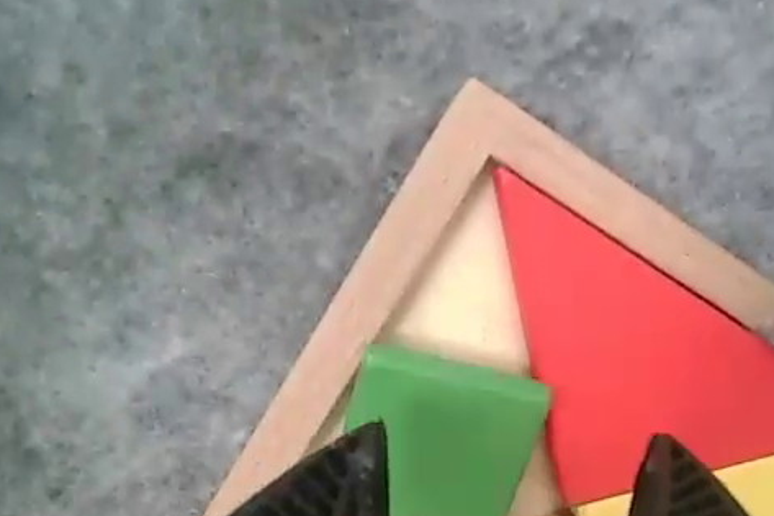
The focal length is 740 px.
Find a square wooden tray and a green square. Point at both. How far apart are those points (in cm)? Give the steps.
Square wooden tray: pixel (391, 241), depth: about 13.8 cm
Green square: pixel (450, 436), depth: about 14.0 cm
Gap in the image plane: about 3.8 cm
Depth gap = 14.0 - 13.8 = 0.2 cm
Total distance = sqrt(gap in the image plane^2 + depth gap^2) = sqrt(3.8^2 + 0.2^2) = 3.8 cm
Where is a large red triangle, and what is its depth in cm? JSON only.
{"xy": [655, 346], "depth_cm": 14.4}
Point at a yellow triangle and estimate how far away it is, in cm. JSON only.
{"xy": [769, 503], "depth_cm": 15.4}
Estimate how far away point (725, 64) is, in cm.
14.5
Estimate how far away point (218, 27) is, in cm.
13.4
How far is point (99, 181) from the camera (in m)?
0.137
